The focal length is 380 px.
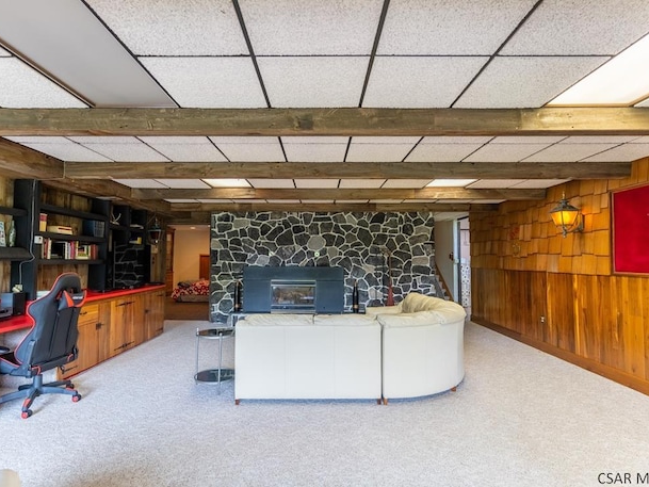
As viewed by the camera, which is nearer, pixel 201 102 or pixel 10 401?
pixel 201 102

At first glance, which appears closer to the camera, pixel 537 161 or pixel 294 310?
pixel 537 161

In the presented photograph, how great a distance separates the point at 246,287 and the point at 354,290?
2.18 m

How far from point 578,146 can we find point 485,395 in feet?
8.37

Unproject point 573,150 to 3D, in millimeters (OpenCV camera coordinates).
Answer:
(2489, -925, 3784)

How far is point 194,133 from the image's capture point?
9.49ft

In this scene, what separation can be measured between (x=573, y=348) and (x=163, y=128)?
5477 millimetres

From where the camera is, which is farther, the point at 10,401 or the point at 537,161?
the point at 537,161

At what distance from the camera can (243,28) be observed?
1.84 m

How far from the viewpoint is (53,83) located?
241 cm

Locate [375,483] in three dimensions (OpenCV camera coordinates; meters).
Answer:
(0.30, 1.42, 2.25)

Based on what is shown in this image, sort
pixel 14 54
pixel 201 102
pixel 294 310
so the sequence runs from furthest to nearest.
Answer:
1. pixel 294 310
2. pixel 201 102
3. pixel 14 54

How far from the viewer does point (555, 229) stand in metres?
5.40

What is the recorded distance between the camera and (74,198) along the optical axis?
5598 mm

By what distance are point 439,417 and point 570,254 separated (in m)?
3.31

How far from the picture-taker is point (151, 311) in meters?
6.44

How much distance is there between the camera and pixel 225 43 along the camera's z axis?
6.43 ft

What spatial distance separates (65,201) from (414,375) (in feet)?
17.1

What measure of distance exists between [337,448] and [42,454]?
2.02m

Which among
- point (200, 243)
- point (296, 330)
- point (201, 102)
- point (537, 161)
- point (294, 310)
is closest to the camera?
point (201, 102)

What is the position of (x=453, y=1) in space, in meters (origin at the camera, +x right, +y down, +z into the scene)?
(0.55, -1.04, 1.63)

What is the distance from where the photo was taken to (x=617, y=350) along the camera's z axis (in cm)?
429

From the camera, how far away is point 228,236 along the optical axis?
7.96 meters
